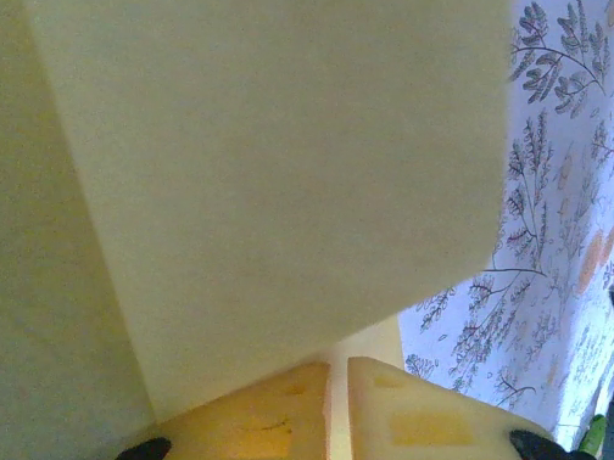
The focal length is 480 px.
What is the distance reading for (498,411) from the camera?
0.225 feet

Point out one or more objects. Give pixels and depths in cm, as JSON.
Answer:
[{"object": "paper", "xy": [254, 135], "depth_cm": 6.7}]

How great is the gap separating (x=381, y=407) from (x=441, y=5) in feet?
0.245

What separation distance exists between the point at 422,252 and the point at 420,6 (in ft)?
0.180

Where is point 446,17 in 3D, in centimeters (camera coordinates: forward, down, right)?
(9.2, -4.3, 2.8)

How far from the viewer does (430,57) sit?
93mm

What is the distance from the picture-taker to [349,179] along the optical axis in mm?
85

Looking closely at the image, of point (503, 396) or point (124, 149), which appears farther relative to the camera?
point (503, 396)

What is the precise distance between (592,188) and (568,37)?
0.100 meters

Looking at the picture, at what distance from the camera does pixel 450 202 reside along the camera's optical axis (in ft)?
0.379

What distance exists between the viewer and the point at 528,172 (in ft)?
0.492

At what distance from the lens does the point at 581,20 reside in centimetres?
14.7

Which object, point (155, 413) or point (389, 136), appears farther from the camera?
point (389, 136)

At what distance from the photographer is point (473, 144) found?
116 millimetres

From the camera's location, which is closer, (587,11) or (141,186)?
(141,186)

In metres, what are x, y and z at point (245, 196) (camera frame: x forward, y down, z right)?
(0.070, -0.005, -0.009)

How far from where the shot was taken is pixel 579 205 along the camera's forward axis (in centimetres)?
20.7

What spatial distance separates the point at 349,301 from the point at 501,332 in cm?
10.5
